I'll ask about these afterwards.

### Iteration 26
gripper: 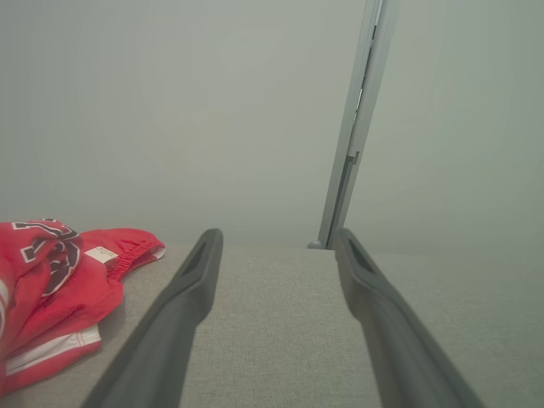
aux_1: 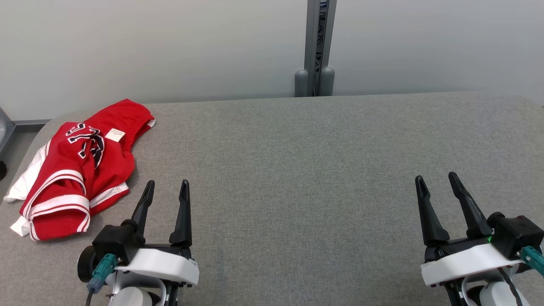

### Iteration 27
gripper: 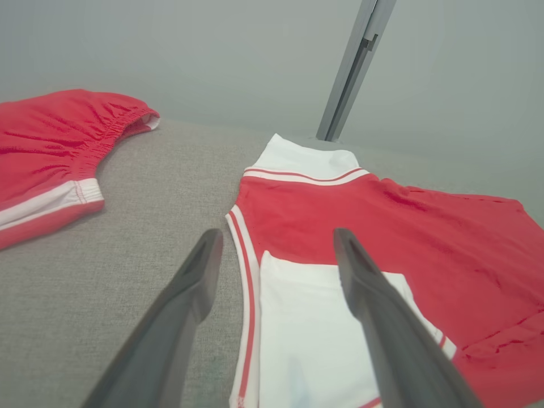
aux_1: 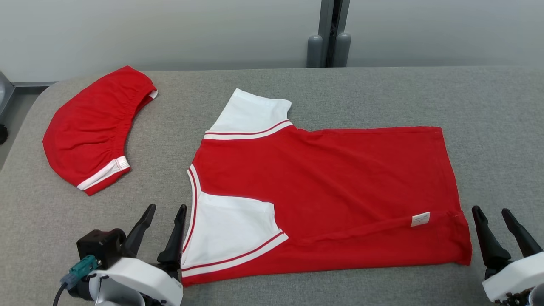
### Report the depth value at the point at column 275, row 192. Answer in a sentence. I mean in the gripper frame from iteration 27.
I'd estimate 28.8 cm.

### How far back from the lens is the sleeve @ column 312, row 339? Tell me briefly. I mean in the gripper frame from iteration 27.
17.9 cm, roughly.

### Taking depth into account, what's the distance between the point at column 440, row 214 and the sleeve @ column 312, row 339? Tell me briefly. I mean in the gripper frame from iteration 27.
~23.6 cm

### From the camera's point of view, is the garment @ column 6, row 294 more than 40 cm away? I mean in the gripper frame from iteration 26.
nope

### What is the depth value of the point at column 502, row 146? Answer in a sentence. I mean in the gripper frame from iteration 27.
It's 82.4 cm away.

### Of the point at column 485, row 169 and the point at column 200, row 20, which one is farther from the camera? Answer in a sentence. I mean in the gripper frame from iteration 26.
The farther one is the point at column 485, row 169.

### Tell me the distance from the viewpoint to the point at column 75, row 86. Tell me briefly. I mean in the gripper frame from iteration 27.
Somewhere near 60.0 cm.

